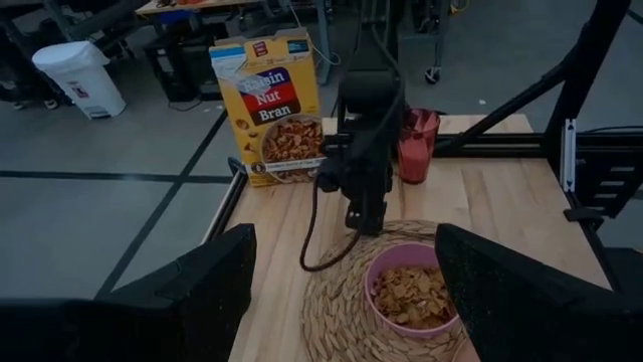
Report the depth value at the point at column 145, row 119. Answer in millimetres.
3119
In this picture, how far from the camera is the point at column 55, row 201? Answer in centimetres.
236.4
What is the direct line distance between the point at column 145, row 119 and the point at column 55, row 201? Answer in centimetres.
109.5
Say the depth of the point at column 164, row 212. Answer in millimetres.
2125
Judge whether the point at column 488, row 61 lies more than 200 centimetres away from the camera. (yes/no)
yes
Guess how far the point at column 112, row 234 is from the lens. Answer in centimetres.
203.6
